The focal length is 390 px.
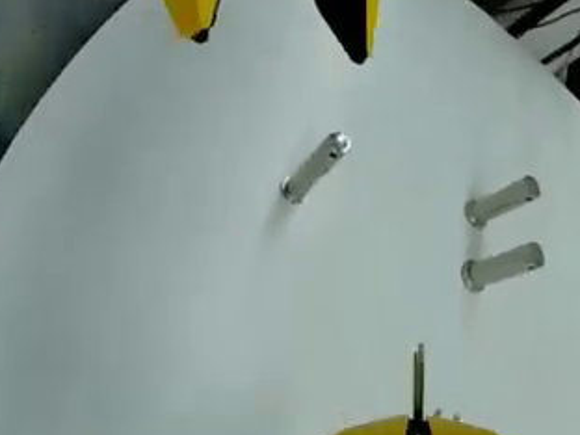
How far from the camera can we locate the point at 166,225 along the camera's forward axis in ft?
0.702

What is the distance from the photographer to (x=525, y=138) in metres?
0.387

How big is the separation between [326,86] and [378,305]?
16.8 cm

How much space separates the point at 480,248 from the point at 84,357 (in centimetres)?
29.6

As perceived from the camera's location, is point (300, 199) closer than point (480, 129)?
Yes

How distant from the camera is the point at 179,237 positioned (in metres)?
0.214

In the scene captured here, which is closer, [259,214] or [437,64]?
[259,214]

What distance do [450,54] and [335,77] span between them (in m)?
0.172

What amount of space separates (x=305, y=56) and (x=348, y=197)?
123 mm

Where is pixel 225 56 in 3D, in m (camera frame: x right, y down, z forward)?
(-0.052, -0.115, 0.268)

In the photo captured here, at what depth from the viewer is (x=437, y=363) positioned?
0.242 meters

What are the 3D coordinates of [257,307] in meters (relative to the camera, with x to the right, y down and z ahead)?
(-0.019, 0.049, 0.216)

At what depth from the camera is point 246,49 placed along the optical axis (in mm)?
278

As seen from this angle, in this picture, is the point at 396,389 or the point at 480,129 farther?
the point at 480,129

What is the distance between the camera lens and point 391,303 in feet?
0.811

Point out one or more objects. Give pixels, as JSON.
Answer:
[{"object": "cotter pin", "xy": [421, 382]}]

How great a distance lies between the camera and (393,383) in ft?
0.743

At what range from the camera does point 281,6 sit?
309 millimetres
